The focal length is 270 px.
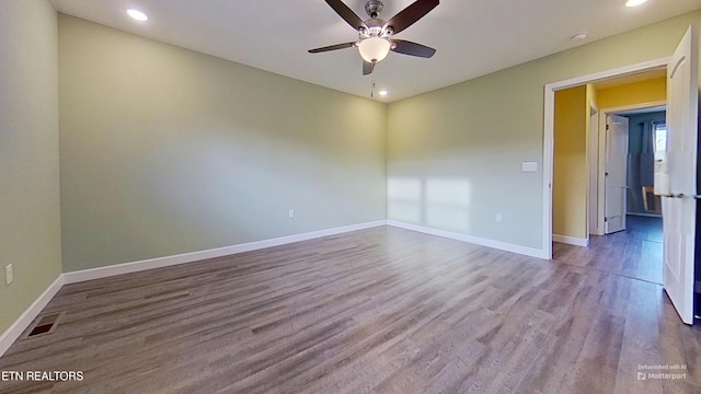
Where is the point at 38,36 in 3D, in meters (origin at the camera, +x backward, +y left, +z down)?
(-2.17, 2.49, -1.28)

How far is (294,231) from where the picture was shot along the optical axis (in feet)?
14.3

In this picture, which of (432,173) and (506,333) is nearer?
(506,333)

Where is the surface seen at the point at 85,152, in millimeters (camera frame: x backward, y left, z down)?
(-2715, 2643, -443)

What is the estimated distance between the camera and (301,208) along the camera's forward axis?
4441mm

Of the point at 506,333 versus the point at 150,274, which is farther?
the point at 150,274

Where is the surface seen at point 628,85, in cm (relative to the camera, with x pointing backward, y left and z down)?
(-433, -443, -177)

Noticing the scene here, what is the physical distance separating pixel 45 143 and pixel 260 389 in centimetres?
272

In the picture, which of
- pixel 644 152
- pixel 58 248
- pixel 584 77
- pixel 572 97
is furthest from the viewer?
pixel 644 152

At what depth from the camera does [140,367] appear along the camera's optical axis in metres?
1.54

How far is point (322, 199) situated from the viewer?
15.5ft

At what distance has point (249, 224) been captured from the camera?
386 cm

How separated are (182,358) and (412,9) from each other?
2.76m

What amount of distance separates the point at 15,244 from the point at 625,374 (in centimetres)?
380

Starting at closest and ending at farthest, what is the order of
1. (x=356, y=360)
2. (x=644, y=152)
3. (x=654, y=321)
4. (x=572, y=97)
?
(x=356, y=360), (x=654, y=321), (x=572, y=97), (x=644, y=152)

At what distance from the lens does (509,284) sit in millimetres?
2688

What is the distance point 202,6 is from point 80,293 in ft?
9.22

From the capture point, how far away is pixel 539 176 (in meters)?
3.53

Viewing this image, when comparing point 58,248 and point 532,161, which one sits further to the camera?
point 532,161

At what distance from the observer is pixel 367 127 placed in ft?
17.6

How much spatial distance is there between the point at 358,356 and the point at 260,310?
967 millimetres

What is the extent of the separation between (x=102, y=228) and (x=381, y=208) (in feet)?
14.3

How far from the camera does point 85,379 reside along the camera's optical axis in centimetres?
144
